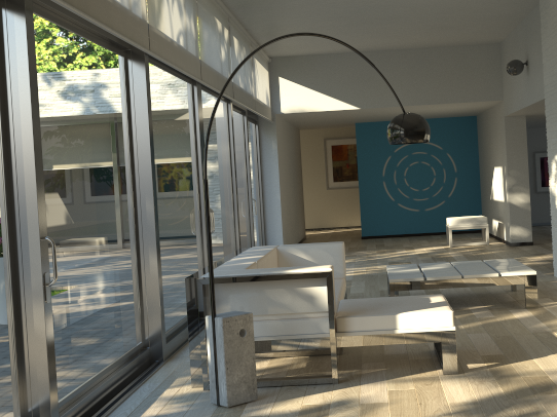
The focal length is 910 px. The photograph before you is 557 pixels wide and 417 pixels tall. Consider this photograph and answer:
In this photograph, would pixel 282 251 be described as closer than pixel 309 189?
Yes

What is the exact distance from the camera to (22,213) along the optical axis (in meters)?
4.32

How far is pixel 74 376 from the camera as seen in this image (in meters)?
4.82

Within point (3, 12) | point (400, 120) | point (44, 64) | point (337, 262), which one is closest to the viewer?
point (3, 12)

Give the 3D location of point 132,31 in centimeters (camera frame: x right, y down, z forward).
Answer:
(-91, -110, 574)

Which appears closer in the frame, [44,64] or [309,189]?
[44,64]

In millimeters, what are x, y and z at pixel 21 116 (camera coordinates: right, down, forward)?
(-1185, -426, 4304)

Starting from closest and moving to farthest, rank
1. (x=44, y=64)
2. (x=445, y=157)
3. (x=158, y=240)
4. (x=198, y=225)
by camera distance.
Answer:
(x=44, y=64), (x=158, y=240), (x=198, y=225), (x=445, y=157)

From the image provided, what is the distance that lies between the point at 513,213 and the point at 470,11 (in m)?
3.92

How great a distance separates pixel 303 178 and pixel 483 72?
8126 millimetres

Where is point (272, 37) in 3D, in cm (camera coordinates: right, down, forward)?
(-7, -222, 1184)

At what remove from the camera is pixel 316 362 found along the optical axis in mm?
5862

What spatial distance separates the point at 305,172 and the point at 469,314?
1382 cm

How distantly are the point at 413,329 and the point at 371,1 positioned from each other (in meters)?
5.37

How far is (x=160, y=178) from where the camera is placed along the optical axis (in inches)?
260

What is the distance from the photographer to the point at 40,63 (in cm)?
457

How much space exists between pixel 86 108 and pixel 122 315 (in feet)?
4.40

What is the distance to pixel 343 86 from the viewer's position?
13.6 m

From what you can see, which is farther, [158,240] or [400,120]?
[158,240]

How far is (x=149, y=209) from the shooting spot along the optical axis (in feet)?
20.3

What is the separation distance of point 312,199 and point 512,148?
26.6 feet

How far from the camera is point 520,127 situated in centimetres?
1339

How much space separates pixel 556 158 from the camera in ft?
29.7
